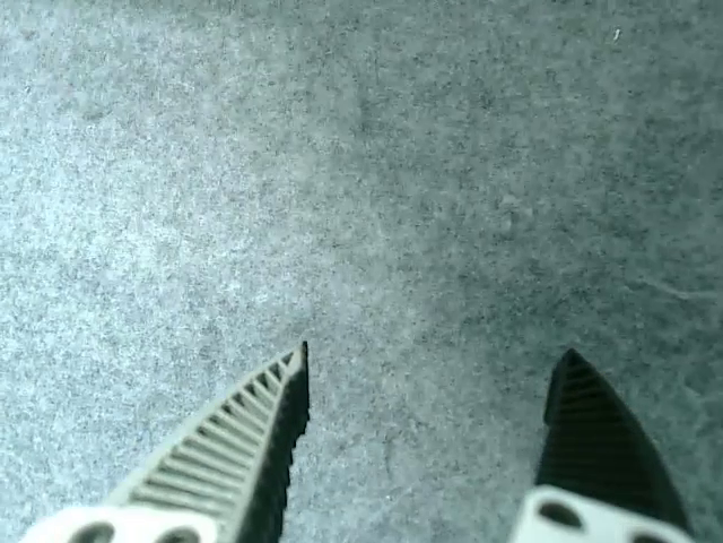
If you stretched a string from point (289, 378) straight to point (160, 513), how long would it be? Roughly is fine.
0.04 m

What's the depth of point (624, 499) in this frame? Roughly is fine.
0.08 m

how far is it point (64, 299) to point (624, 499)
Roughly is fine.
0.24 m

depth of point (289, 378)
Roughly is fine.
0.11 m

